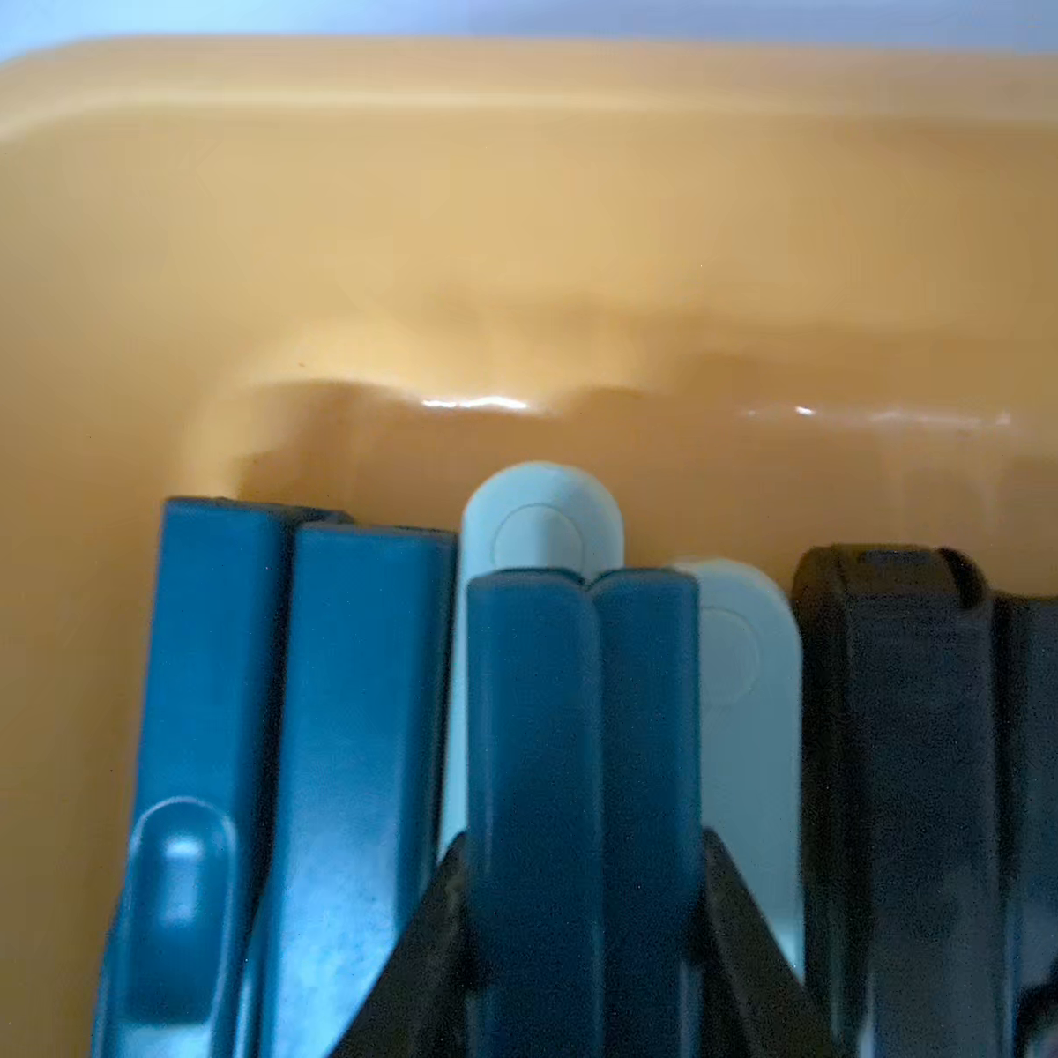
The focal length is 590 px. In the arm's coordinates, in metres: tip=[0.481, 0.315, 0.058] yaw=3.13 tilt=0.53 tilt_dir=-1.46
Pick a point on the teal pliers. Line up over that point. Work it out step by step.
Teal pliers: pixel (750, 759)
Where the gripper would land: (589, 860)
Gap right in the image ≈ 0.027 m
Gap up in the image ≈ 0.013 m
Image right, in the arm's axes = (cos(yaw), sin(yaw)) = (cos(3.13), sin(3.13)) = (-1.000, 0.012)
Image up, in the arm's axes = (-sin(yaw), cos(yaw)) = (-0.012, -1.000)
Move = gap right * image right + gap up * image up = 0.027 * (-1.000, 0.012) + 0.013 * (-0.012, -1.000) = (-0.027, -0.013) m
Goal = tip + move = (0.481, 0.315) + (-0.027, -0.013) = (0.454, 0.302) m
Distance to move = sqrt((-0.027)^2 + (-0.013)^2) = 0.030 m
Already lined up (within 0.02 m)? 0.030 >= 0.02, so no
